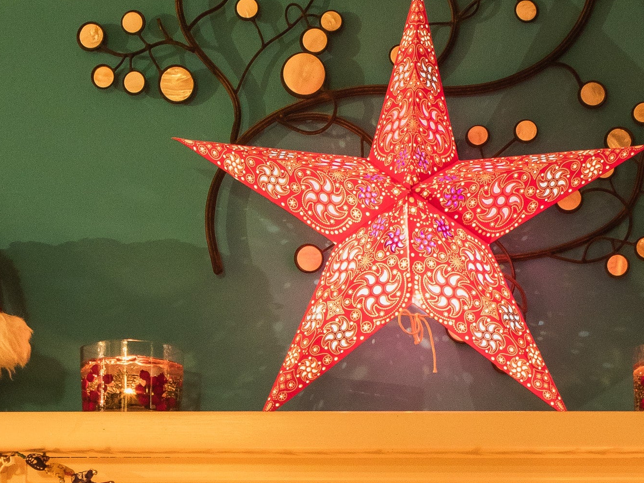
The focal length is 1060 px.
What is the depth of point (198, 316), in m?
1.483
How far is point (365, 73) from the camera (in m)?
1.490
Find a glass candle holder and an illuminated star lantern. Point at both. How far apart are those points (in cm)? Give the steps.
Glass candle holder: at (130, 375), depth ≈ 129.6 cm
Illuminated star lantern: at (413, 225), depth ≈ 130.4 cm
Difference across the image ≈ 39.2 cm
Depth difference = 130.4 - 129.6 = 0.8 cm
Total distance = √(difference across the image² + depth difference²) = √(39.2² + 0.8²) = 39.2 cm
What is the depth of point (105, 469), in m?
1.282
